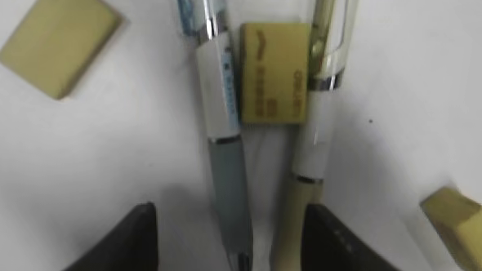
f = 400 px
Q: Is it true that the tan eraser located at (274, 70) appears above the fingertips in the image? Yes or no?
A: Yes.
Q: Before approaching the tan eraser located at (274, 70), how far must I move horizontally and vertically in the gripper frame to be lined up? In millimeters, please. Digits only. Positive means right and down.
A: 15, -44
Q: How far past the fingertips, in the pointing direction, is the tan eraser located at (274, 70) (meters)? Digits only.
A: 0.034
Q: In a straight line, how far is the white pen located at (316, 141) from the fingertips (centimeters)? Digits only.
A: 4.9
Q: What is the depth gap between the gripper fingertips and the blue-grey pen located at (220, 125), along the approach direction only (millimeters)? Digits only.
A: 28
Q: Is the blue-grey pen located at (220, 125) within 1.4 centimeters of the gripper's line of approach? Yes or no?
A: No.
